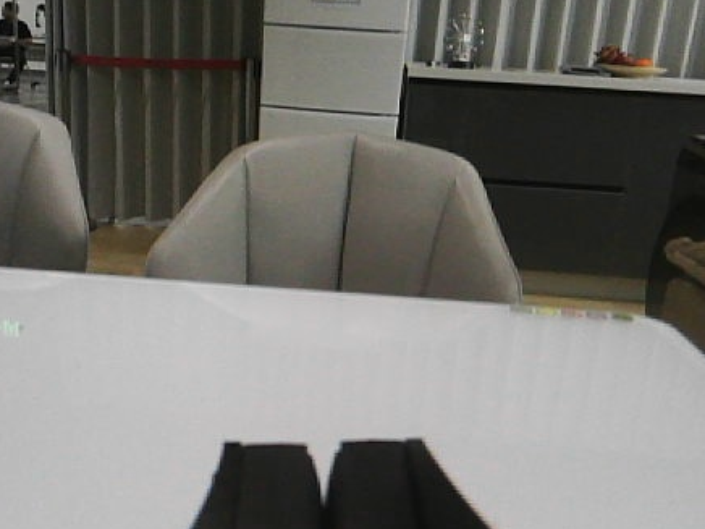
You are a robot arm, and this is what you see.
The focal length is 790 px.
camera depth of the spot at pixel (x=191, y=505) (centimeters): 48.7
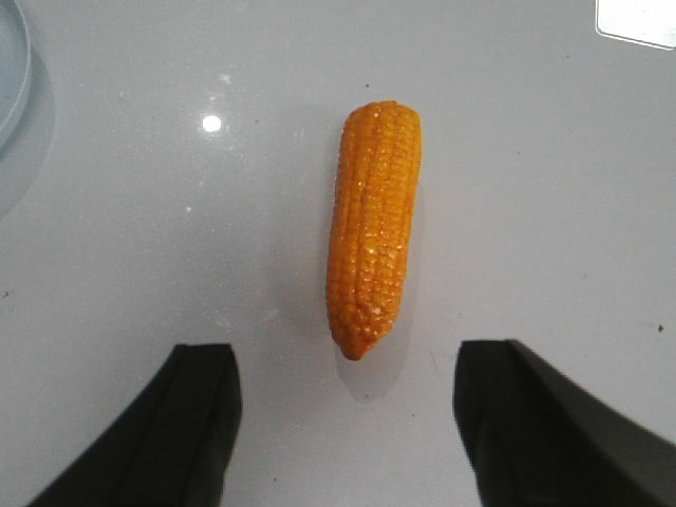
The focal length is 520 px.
camera depth of the spot at pixel (x=320, y=413) (centimeters): 25.5
